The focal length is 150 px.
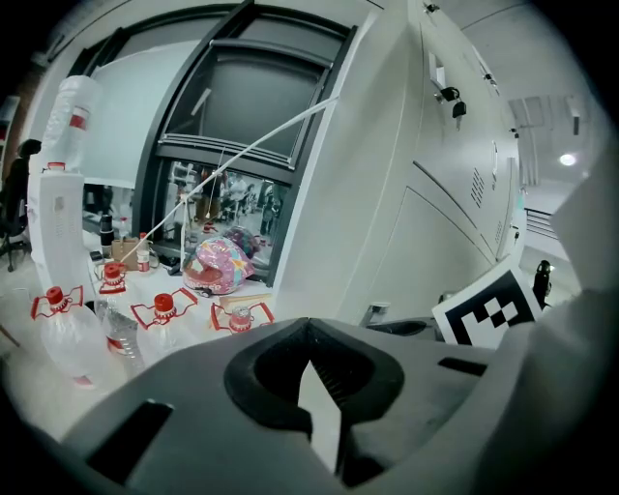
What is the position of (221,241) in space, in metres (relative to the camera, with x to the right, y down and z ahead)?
(-0.414, -0.027, 0.626)

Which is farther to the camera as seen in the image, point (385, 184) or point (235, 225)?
point (235, 225)

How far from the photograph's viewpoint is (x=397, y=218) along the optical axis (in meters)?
0.15

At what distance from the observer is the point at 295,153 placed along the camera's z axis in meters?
0.70

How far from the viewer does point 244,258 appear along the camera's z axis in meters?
0.69

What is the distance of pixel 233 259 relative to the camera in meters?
0.63

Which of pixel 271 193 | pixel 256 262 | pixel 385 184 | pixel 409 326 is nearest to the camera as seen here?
pixel 385 184

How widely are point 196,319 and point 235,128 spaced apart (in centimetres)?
99.2

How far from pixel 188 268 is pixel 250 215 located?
0.52 metres

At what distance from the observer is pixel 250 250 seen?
101.2 centimetres

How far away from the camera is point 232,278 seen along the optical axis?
61.8 cm

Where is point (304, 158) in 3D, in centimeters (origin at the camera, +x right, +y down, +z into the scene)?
(-2.5, -47.2, 70.3)

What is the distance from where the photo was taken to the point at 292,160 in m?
0.71

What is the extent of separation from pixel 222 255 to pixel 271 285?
36.5cm

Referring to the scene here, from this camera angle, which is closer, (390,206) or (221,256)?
(390,206)

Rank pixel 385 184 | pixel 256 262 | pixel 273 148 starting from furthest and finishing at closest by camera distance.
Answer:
pixel 256 262, pixel 273 148, pixel 385 184

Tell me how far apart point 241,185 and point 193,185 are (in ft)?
0.97

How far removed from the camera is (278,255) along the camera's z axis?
2.916ft

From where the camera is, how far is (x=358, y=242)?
0.514ft

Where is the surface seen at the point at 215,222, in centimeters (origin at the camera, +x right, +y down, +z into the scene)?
(-67.6, -17.4, 94.2)

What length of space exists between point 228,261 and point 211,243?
0.12 m

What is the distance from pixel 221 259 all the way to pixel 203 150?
23.42 inches

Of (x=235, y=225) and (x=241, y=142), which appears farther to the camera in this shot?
(x=235, y=225)
